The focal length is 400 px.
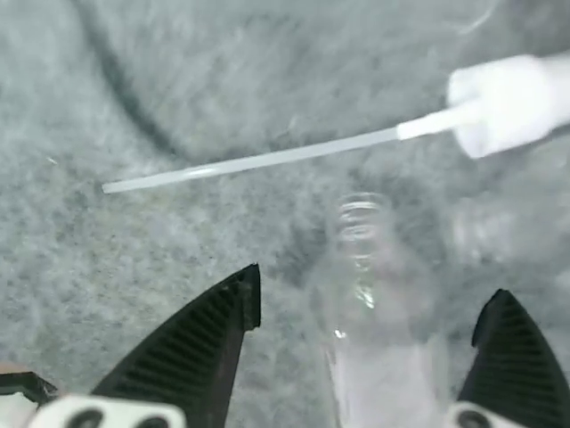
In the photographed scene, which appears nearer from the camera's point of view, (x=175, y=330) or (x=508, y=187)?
(x=175, y=330)

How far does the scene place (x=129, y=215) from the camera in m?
0.130

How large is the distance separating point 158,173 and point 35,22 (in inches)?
2.02

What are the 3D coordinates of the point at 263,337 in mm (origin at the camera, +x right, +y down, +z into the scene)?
(-11, 45, 148)

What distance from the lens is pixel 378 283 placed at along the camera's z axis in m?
0.139

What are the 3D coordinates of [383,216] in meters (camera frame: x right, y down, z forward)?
(0.029, 0.001, 0.130)

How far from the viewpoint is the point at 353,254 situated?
13.5 cm

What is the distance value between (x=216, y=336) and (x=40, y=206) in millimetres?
76

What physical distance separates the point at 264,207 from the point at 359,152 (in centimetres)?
3.4

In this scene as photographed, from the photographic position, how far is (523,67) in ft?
0.336

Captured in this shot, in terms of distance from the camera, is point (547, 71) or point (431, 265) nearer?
point (547, 71)

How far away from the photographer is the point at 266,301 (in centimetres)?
14.2

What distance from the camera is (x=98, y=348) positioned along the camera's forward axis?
151mm

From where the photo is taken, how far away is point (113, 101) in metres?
0.116

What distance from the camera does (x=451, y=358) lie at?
0.498 ft

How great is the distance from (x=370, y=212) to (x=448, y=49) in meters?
0.052

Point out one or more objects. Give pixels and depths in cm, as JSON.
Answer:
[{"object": "uncapped bottle", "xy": [362, 223], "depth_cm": 13.1}]

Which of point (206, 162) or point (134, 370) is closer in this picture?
point (134, 370)
